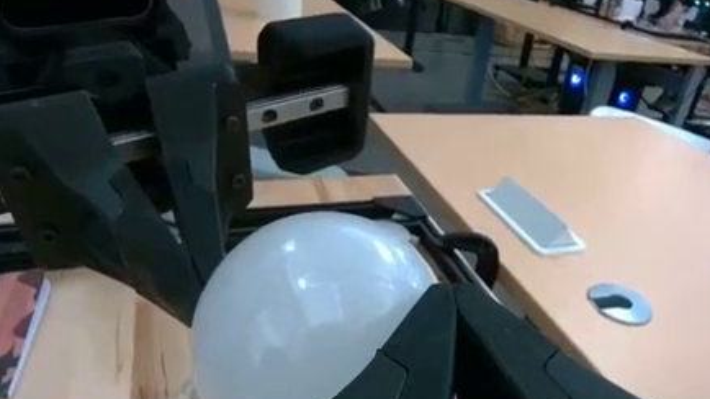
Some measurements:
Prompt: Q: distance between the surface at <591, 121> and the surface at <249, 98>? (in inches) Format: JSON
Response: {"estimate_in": 44.5}

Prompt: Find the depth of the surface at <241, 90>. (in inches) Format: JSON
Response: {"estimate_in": 8.0}

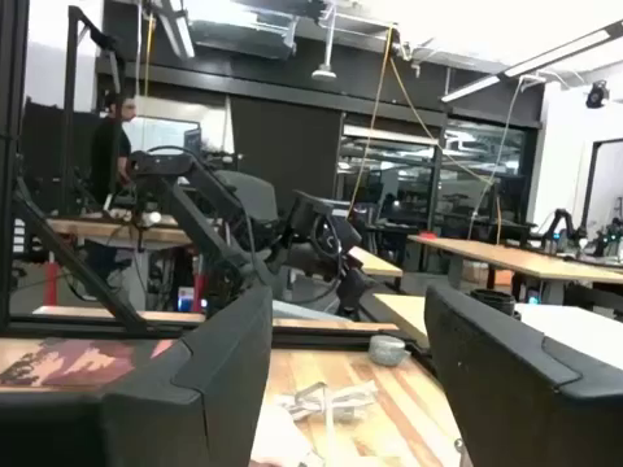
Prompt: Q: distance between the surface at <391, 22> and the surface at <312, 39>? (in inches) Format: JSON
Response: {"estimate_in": 33.0}

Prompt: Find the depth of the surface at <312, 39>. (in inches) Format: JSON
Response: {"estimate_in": 172.7}

